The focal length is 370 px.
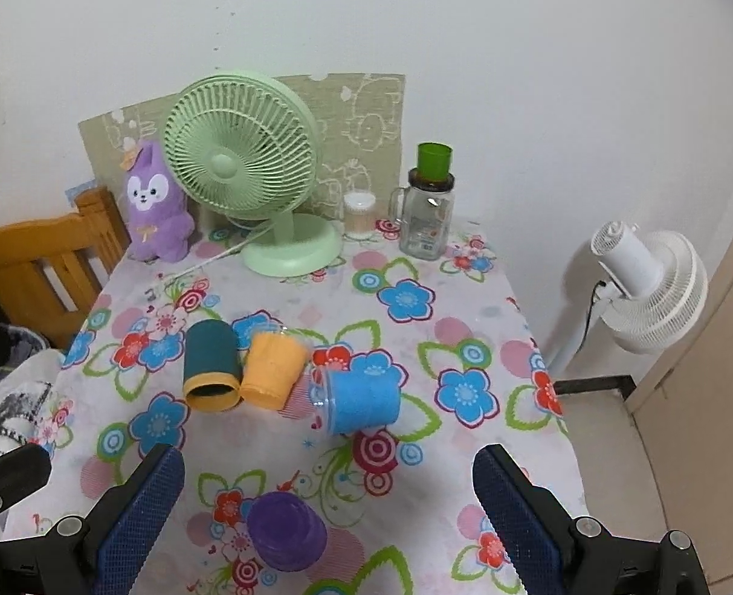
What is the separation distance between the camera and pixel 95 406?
388 millimetres

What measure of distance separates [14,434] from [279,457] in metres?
0.534

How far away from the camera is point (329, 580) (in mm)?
268

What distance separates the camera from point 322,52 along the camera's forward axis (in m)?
0.509

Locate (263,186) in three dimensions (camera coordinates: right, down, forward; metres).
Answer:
(-0.123, -0.140, 0.434)

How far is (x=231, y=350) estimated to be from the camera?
0.418 m

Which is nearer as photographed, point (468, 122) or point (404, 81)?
point (404, 81)

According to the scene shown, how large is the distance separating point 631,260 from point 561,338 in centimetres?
47.0

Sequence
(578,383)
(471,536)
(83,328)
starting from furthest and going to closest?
(578,383) → (83,328) → (471,536)

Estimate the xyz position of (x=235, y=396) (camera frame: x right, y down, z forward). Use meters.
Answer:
(-0.154, 0.115, 0.408)

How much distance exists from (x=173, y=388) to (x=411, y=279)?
38.5cm

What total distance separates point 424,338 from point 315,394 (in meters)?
0.166

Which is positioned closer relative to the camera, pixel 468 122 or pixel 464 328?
pixel 464 328

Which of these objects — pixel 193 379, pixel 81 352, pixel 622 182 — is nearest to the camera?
pixel 193 379

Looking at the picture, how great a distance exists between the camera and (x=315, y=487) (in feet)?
1.115

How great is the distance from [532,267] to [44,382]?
1127 mm

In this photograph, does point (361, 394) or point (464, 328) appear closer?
point (361, 394)

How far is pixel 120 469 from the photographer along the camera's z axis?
0.330 m

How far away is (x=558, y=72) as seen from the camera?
0.531 metres

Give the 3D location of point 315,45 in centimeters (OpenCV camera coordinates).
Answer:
(-6.8, -41.3, 49.8)

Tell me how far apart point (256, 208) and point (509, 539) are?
0.468 meters

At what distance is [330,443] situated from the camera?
1.241 ft

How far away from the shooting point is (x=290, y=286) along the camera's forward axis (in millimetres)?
569
